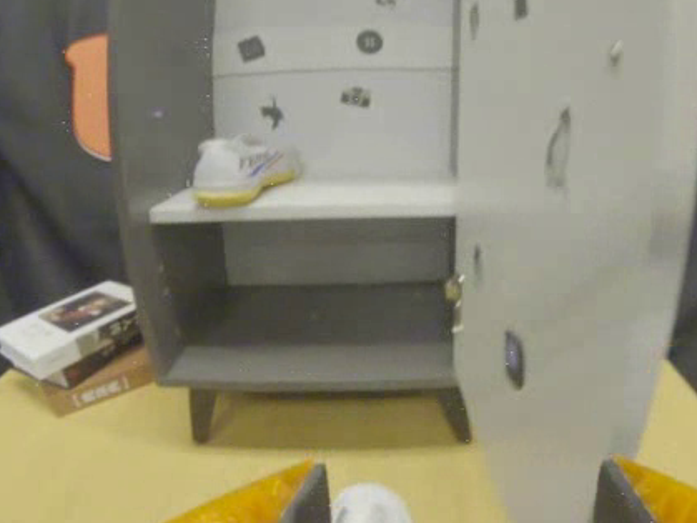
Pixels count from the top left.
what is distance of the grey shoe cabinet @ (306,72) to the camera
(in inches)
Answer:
11.9 in
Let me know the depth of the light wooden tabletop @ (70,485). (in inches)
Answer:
9.4 in
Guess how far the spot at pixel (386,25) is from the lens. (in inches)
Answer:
11.5 in
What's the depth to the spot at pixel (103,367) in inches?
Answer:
12.3 in
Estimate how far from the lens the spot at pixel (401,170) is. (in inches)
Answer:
12.4 in
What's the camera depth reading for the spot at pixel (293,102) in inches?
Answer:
12.1 in
